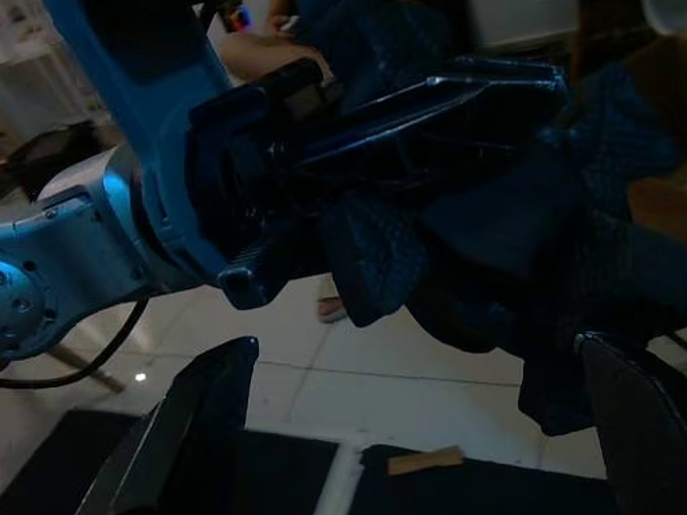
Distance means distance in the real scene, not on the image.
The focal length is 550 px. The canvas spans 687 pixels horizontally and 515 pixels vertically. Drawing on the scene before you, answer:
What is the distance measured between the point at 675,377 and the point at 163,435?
0.253 feet

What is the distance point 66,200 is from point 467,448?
0.882 meters

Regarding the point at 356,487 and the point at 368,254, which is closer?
the point at 368,254

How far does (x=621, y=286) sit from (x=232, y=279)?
0.334 feet

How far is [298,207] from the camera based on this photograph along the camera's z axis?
15.0 cm

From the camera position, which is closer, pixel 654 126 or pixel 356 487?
pixel 654 126

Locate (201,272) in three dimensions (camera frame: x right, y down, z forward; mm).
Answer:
(-42, 5, 164)

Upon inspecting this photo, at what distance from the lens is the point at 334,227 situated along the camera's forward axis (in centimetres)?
12.4

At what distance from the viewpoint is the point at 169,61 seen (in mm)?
151

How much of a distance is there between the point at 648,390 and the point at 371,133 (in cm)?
8.4

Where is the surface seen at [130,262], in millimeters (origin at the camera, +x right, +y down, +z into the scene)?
(-63, 1, 167)

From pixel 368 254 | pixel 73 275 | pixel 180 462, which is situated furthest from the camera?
pixel 73 275

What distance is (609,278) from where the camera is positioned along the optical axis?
0.125 metres

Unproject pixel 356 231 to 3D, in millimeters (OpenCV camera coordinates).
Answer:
(3, -6, 121)

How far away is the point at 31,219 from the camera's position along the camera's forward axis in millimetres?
176

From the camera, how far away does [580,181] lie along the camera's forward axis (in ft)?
0.418

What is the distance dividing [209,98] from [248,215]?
0.111 feet

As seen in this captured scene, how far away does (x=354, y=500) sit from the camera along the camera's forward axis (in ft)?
3.055

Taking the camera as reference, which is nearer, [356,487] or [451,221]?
[451,221]

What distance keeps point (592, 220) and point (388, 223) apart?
0.050 m

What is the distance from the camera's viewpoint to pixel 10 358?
0.193 metres

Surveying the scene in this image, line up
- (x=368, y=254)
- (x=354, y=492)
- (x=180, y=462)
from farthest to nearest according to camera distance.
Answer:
(x=354, y=492) → (x=368, y=254) → (x=180, y=462)

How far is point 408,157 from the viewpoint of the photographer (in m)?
0.122
